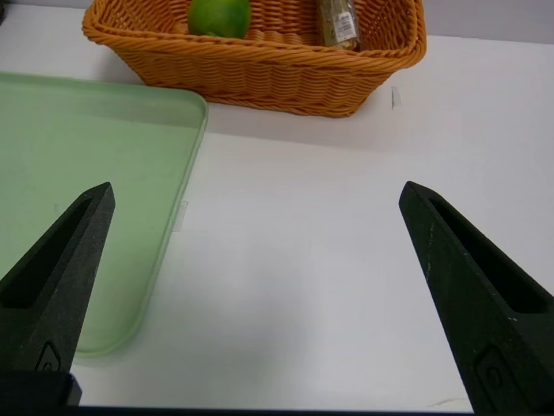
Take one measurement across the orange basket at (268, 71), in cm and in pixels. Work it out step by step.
True size ≈ 25.8 cm
Edge pixels: (120, 58), (422, 58)
Apparent size = 422 − 120 = 302 px
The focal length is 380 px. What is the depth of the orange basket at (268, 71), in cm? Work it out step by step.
Depth = focal length × true size / apparent size = 380 × 25.8 / 302 = 32.5 cm
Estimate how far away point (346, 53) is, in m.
0.293
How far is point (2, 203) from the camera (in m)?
0.326
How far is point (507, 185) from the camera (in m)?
0.325
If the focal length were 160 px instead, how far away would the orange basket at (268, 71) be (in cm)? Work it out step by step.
Depth = focal length × true size / apparent size = 160 × 25.8 / 302 = 13.7 cm
